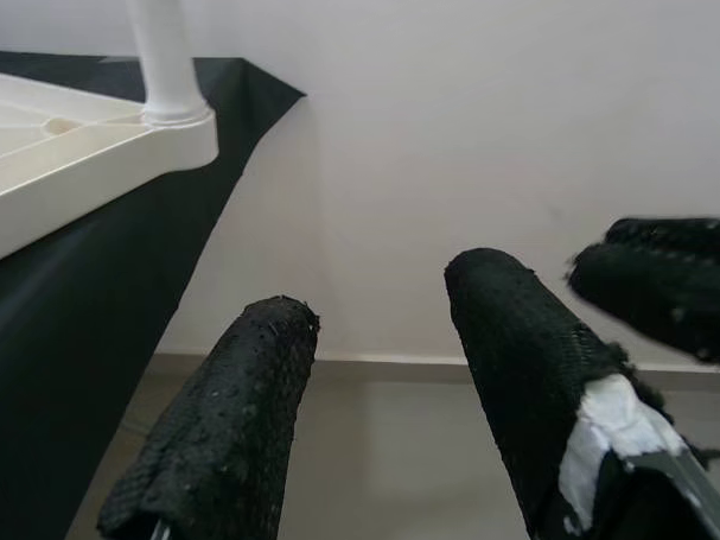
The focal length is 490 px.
> Estimate the true distance between the surface at (327, 88) and the surface at (406, 520). (Unit: centimeters)
68
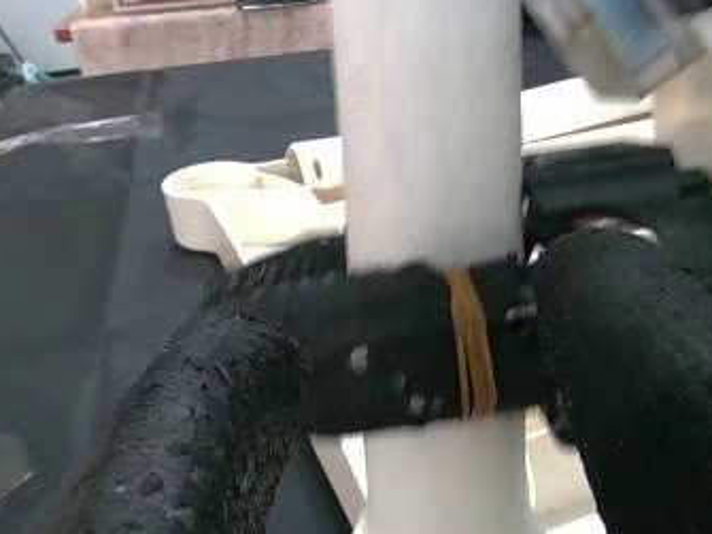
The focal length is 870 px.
> Estimate the true distance between the surface at (613, 481) and the surface at (18, 403). (Unit: centimeters)
32
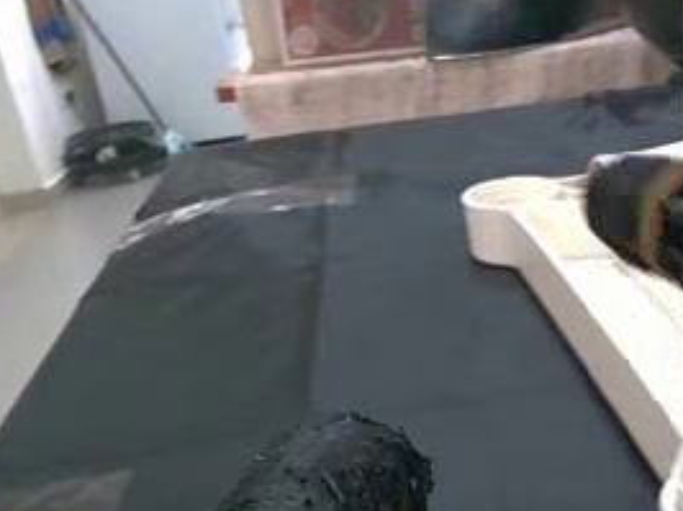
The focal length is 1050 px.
> Estimate the true distance between the surface at (650, 24) and the surface at (93, 417). (Unit: centimeters)
67
